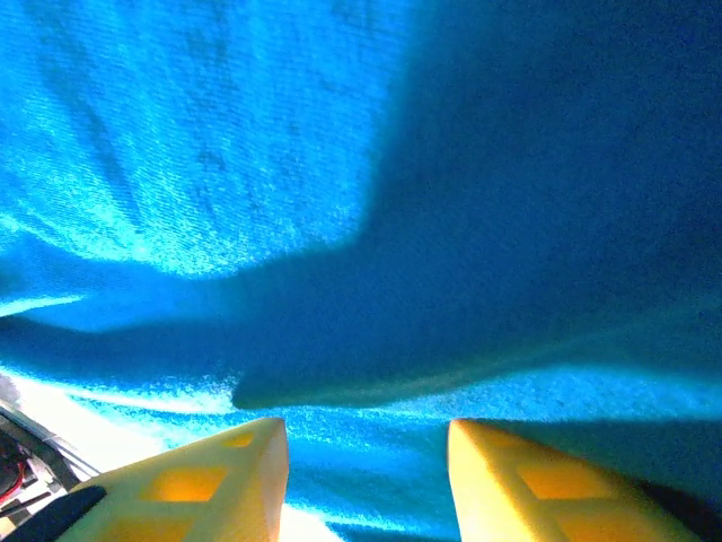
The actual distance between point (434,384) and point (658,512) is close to 1.3 inches.
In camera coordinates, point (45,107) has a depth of 2.7 inches.
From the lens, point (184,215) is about 2.9 inches away.
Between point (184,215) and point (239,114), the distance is 0.9 inches.
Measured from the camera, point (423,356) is 2.7 inches away.
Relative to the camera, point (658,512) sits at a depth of 2.2 inches.
